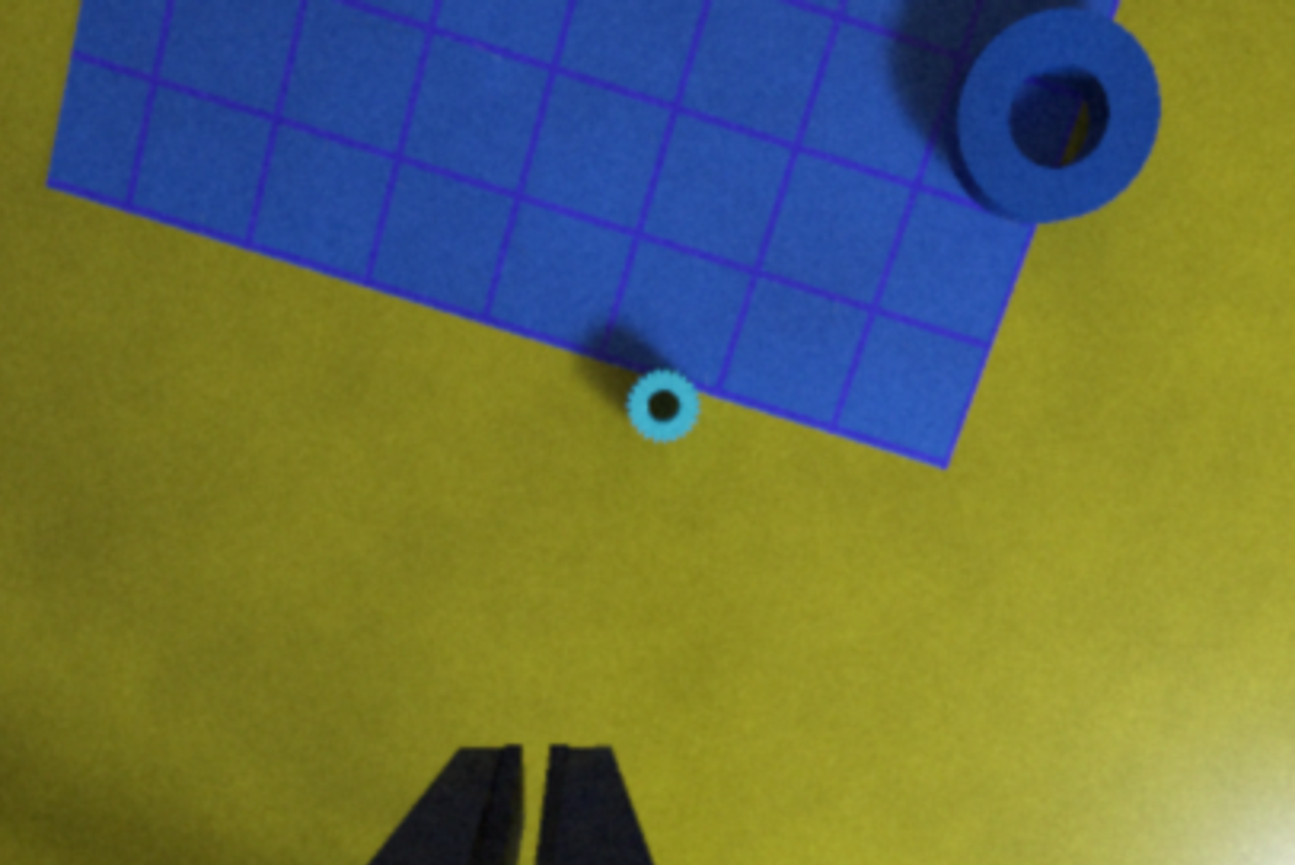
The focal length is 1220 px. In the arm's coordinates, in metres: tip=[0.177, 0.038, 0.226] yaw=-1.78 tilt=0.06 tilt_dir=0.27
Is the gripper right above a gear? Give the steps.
Gear: pixel (677, 419)
Spot straight below the gripper: (614, 464)
Error right in the image ≈ 0.023 m
Error up in the image ≈ 0.017 m
Image right, in the arm's axes = (cos(yaw), sin(yaw)) = (cos(-1.78), sin(-1.78)) = (-0.208, -0.978)
Image up, in the arm's axes = (-sin(yaw), cos(yaw)) = (0.978, -0.208)
Move = error right * image right + error up * image up = 0.023 * (-0.208, -0.978) + 0.017 * (0.978, -0.208) = (0.012, -0.026) m
Goal = tip + move = (0.177, 0.038) + (0.012, -0.026) = (0.189, 0.012) m
Length of the move = sqrt(0.012^2 + (-0.026)^2) = 0.029 m
Lined up (within 0.02 m)? 0.029 >= 0.02, so no
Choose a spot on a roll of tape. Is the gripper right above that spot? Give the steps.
Roll of tape: pixel (1108, 100)
Spot straight below the gripper: (614, 464)
Error right in the image ≈ 0.160 m
Error up in the image ≈ 0.119 m
Image right, in the arm's axes = (cos(yaw), sin(yaw)) = (cos(-1.78), sin(-1.78)) = (-0.208, -0.978)
Image up, in the arm's axes = (-sin(yaw), cos(yaw)) = (0.978, -0.208)
Move = error right * image right + error up * image up = 0.160 * (-0.208, -0.978) + 0.119 * (0.978, -0.208) = (0.083, -0.181) m
Goal = tip + move = (0.177, 0.038) + (0.083, -0.181) = (0.260, -0.143) m
Length of the move = sqrt(0.083^2 + (-0.181)^2) = 0.199 m
Lined up (within 0.02 m)? 0.199 >= 0.02, so no
